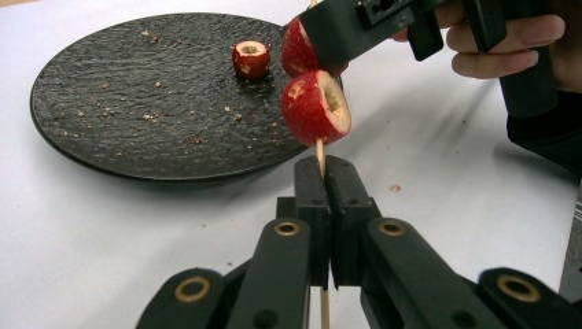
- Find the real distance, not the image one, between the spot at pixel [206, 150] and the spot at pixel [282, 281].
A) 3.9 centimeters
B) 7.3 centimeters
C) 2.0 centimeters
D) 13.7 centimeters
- D) 13.7 centimeters
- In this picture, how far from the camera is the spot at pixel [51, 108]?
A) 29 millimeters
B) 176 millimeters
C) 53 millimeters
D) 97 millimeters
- B) 176 millimeters
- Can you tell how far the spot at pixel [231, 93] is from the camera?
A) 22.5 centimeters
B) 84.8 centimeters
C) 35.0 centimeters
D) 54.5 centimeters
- A) 22.5 centimeters
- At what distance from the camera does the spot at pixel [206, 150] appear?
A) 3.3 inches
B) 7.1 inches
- B) 7.1 inches
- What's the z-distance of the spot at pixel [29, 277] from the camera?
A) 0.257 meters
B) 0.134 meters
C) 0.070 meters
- B) 0.134 meters
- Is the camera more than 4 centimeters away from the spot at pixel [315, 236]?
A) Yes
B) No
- A) Yes
